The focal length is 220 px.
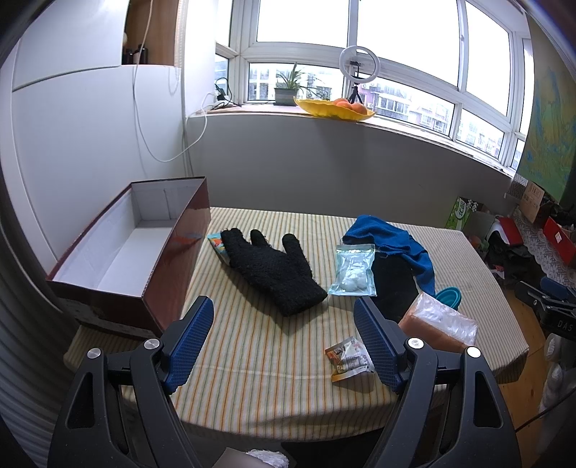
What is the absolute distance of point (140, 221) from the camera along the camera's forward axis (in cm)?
44.6

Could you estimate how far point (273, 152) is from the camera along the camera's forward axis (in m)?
0.718

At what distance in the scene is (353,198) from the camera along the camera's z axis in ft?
2.605

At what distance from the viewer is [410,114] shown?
3.853 feet

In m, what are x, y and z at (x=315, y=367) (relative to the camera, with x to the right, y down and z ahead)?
(0.038, 0.152, 0.234)

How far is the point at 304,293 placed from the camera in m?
0.294

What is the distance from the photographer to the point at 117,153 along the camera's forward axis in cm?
39.1

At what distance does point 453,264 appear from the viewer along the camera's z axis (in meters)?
0.388

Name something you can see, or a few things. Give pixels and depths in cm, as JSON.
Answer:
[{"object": "striped tablecloth", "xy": [266, 346], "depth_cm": 25.5}, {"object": "small snack packet", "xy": [349, 358], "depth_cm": 22.3}, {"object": "colourful packet", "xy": [220, 247], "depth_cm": 37.7}, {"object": "peach tissue pack", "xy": [439, 326], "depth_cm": 15.8}, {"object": "blue towel", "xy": [392, 245], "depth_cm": 40.7}, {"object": "fuzzy black glove", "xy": [274, 270], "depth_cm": 32.1}]

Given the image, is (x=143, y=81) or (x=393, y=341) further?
(x=143, y=81)

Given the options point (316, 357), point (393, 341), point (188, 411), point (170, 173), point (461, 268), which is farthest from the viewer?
point (170, 173)

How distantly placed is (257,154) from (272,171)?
3.32 inches

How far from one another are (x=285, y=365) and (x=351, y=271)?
0.587 feet

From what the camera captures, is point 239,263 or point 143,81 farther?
point 143,81

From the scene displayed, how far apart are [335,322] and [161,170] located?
649 millimetres

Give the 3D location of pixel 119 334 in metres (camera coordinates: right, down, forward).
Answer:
(-0.231, 0.133, 0.227)

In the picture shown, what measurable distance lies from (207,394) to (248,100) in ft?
4.962

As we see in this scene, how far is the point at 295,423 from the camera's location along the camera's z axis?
182 millimetres
